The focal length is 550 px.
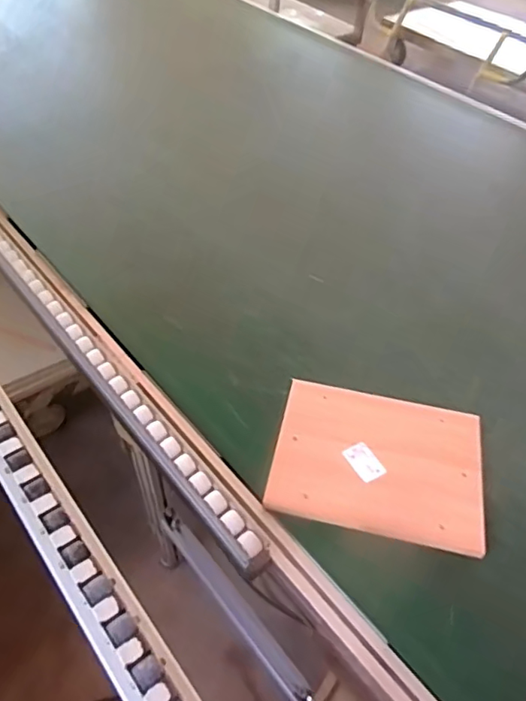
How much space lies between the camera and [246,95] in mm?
2290

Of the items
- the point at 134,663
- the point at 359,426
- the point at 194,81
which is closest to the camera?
the point at 134,663

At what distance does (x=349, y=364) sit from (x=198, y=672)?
0.946 meters

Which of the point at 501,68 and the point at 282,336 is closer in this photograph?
the point at 282,336

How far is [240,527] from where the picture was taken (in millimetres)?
704

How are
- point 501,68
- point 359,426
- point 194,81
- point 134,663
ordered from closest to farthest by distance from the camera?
point 134,663, point 359,426, point 501,68, point 194,81

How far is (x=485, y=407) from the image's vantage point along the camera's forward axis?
2.998 feet

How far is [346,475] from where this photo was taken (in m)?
0.799

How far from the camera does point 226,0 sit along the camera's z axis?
2216 millimetres

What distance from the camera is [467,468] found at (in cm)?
80.4

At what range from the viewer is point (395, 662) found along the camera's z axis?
2.097 ft

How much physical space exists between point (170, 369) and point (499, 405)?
0.564m

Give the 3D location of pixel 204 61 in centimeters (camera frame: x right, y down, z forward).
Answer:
(-24.3, -120.5, 232.7)

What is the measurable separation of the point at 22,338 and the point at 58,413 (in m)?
0.250

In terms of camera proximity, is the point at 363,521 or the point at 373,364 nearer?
the point at 363,521

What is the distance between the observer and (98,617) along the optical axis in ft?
1.790

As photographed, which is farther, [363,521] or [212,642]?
[212,642]

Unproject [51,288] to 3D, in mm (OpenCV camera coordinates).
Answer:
(-389, -112, 1008)

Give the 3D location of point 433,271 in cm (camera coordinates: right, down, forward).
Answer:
(34.2, -15.7, 110.8)

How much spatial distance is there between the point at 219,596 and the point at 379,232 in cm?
87.1

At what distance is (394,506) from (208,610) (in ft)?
2.887

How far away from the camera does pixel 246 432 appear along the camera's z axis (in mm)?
917

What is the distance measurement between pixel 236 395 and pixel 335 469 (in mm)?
243
